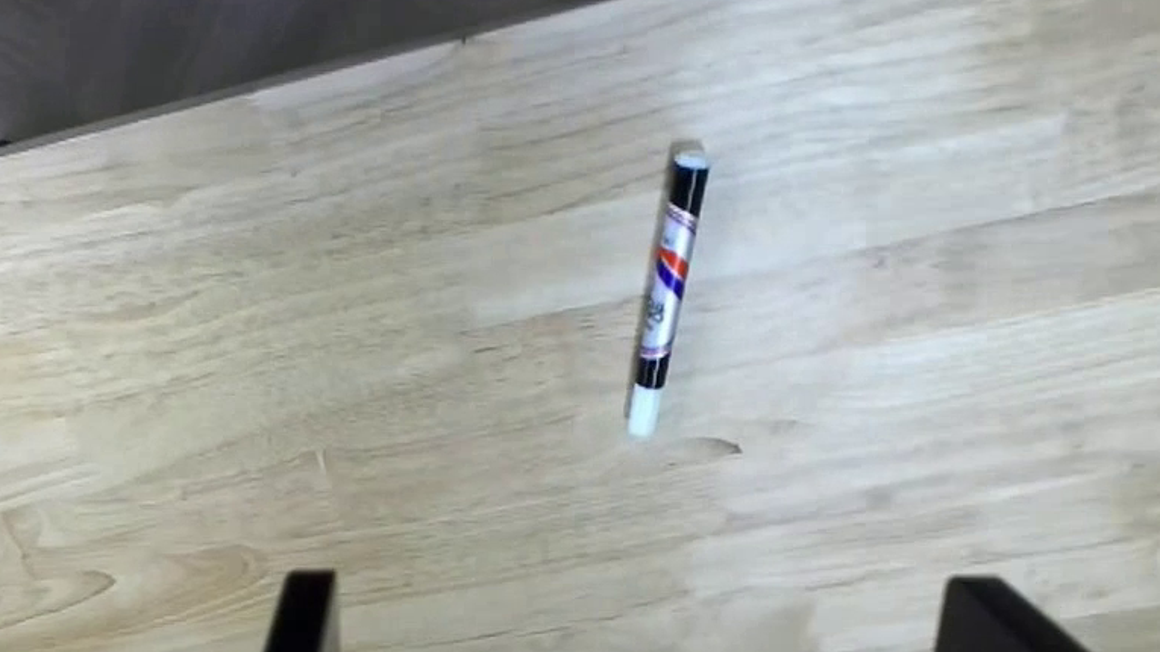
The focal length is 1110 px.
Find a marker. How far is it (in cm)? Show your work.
Location: (667, 294)
Opposite edges: (639, 437), (694, 147)
Size in the image = √((694 - 639)² + (437 - 147)²) = 295 px
True size ≈ 14.9 cm
Distance from the camera = focal length × true size / size in the image = 1110 × 14.9 / 295 = 56.1 cm
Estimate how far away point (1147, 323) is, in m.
0.544
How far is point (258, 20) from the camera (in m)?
1.149
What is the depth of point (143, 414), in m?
0.605
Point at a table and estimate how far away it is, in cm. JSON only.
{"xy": [65, 385], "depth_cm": 59.9}
